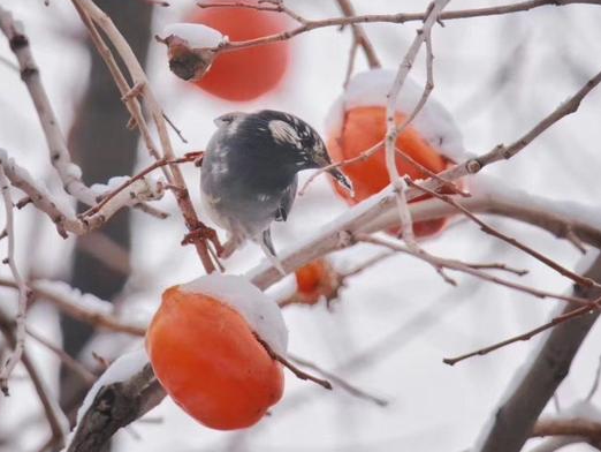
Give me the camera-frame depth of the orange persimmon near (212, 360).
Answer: 80 centimetres
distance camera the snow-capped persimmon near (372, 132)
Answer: 98 centimetres
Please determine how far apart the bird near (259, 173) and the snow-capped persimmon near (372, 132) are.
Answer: 11 centimetres
